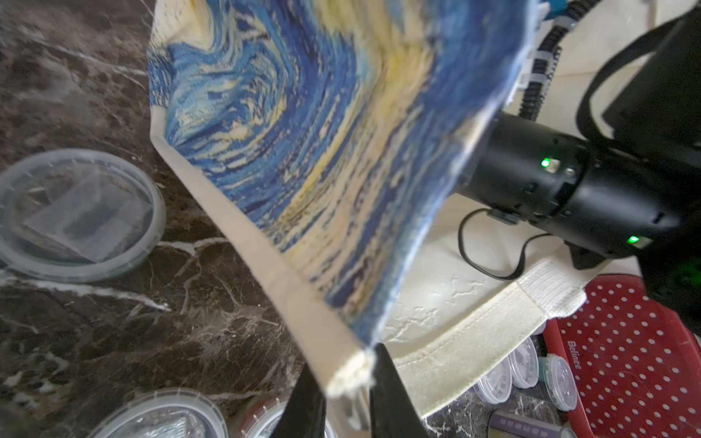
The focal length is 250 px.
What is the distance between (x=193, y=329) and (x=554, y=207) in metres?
0.265

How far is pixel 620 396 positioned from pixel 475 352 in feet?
1.526

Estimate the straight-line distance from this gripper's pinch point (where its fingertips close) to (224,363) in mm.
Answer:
157

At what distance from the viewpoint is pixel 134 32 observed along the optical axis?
237 mm

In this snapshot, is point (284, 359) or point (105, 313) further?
point (284, 359)

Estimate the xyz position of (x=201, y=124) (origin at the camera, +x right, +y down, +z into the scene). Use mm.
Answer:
(-101, -61, 170)

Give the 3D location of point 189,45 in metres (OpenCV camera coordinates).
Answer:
(-0.113, -0.117, 0.175)

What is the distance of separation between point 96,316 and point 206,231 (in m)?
0.087

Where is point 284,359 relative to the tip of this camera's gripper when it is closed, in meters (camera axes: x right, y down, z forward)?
(-0.057, 0.071, 0.130)

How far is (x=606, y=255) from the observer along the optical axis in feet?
0.494

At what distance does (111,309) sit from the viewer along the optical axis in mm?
173

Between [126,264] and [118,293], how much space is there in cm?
6.2

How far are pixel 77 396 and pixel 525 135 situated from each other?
31.1 centimetres

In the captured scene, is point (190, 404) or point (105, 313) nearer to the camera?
point (190, 404)

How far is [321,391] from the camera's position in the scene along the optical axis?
69 mm

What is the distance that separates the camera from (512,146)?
14.1 cm

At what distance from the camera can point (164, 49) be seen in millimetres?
179

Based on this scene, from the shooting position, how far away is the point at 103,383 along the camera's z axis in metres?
0.161

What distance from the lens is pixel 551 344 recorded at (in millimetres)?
473

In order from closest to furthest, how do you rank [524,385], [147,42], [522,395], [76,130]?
[76,130], [147,42], [524,385], [522,395]

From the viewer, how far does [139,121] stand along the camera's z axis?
21.7cm

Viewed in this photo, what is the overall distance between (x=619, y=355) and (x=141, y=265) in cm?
67.5

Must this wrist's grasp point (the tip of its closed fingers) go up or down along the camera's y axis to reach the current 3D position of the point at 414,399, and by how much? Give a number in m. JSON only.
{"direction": "down", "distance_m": 0.052}

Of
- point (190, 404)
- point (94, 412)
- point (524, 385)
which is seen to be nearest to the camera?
point (190, 404)

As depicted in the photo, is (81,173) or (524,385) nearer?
(81,173)

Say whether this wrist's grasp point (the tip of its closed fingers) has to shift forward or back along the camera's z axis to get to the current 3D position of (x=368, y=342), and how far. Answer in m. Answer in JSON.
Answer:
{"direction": "back", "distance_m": 0.023}

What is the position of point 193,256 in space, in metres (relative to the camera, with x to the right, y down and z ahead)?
(-0.132, 0.030, 0.210)
